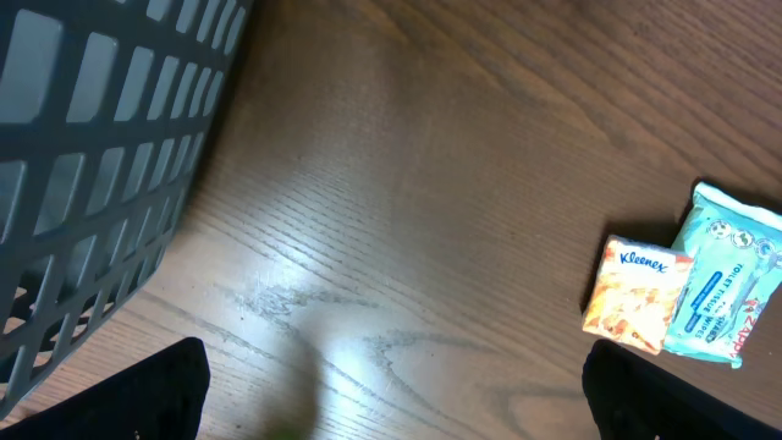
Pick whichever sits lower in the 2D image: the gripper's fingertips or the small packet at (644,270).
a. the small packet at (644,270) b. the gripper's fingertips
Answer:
b
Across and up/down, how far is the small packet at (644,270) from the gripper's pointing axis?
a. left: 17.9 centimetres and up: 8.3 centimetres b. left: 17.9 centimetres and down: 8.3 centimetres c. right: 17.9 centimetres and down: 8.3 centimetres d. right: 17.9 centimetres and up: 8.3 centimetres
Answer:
c
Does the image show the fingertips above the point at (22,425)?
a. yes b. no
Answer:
a
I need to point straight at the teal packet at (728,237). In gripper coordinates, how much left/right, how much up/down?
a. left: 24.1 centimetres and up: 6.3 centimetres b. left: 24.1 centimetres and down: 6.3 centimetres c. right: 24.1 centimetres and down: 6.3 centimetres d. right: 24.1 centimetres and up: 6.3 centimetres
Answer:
c
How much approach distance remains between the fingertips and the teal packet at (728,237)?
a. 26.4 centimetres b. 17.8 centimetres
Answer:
b
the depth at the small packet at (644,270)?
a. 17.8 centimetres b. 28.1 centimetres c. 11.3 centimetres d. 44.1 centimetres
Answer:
b
